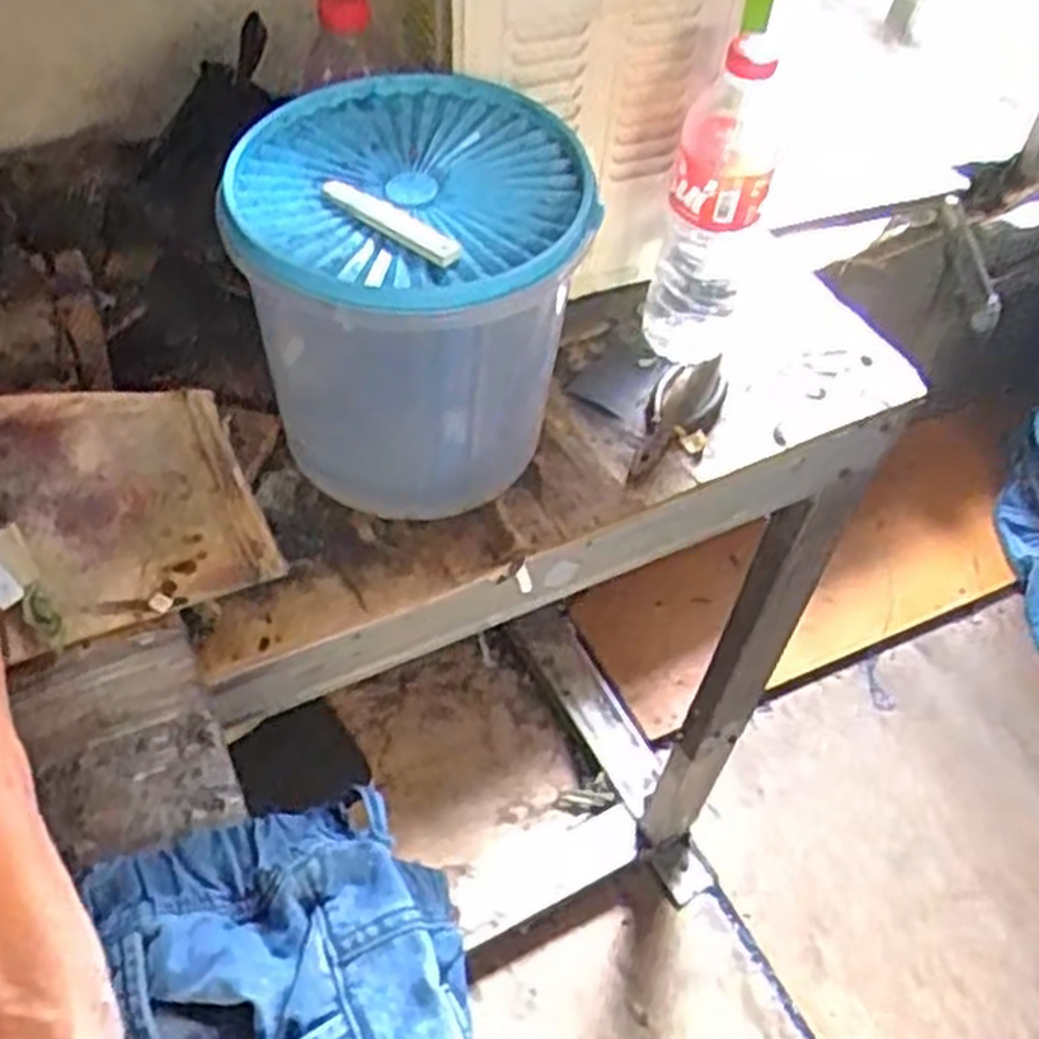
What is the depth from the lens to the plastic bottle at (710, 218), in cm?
70.1
